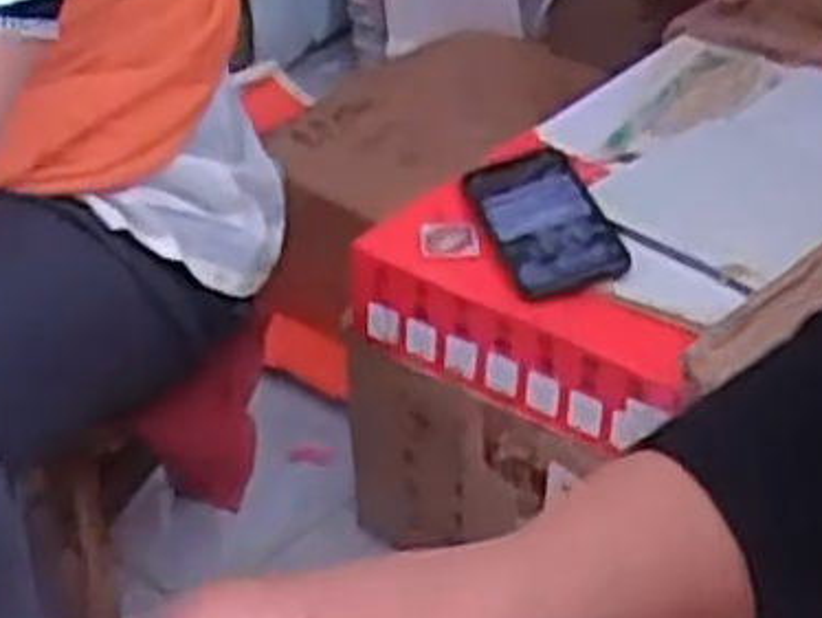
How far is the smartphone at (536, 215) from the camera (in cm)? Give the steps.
Opposite edges: (507, 158), (584, 292)
True size across the line of sight ≈ 10.4 cm
Apparent size = √((584 − 507)² + (292 − 158)²) = 155 px
Focal length ≈ 1520 px
Distance from the camera = focal length × true size / apparent size = 1520 × 10.4 / 155 = 102.0 cm
